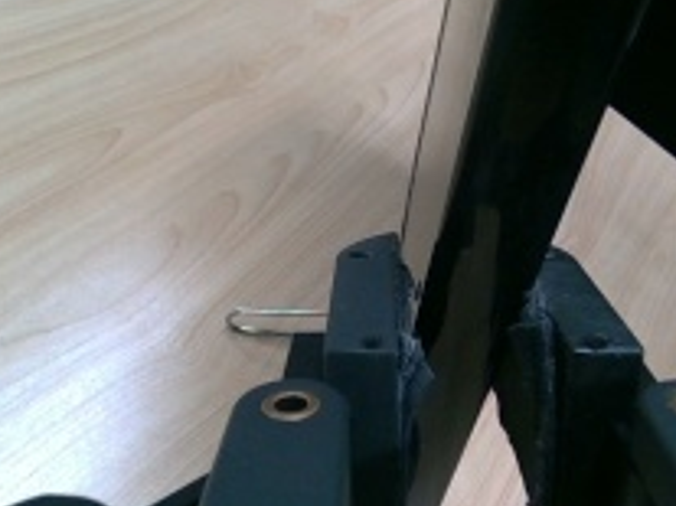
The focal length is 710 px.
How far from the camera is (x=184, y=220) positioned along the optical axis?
0.349 meters

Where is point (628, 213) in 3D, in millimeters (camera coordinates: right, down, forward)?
(218, -29, 519)

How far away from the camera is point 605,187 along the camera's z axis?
53.0cm

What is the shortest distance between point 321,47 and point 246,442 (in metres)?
0.451

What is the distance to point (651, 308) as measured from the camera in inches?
18.05

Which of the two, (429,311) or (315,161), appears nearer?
(429,311)

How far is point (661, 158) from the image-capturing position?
23.59 inches

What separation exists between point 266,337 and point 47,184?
0.397 ft

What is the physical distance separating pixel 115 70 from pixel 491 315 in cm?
35.7

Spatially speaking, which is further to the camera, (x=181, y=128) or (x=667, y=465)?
(x=181, y=128)

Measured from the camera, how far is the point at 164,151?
371mm

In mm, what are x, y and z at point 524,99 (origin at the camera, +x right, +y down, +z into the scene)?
(18, -15, 68)

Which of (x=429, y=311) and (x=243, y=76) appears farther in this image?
(x=243, y=76)

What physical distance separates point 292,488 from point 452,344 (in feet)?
0.108

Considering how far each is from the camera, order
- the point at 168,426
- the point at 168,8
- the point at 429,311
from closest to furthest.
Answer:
the point at 429,311 < the point at 168,426 < the point at 168,8

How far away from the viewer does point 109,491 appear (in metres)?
0.255

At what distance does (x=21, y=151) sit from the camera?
1.102 ft

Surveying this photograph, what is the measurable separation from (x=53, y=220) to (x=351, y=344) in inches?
10.65

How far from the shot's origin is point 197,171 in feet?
1.222

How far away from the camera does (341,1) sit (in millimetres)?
539

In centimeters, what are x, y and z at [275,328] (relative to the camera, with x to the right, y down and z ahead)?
(-2.8, 3.5, 32.7)

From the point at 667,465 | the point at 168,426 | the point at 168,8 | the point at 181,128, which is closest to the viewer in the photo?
the point at 667,465

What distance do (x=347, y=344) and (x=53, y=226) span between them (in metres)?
0.268
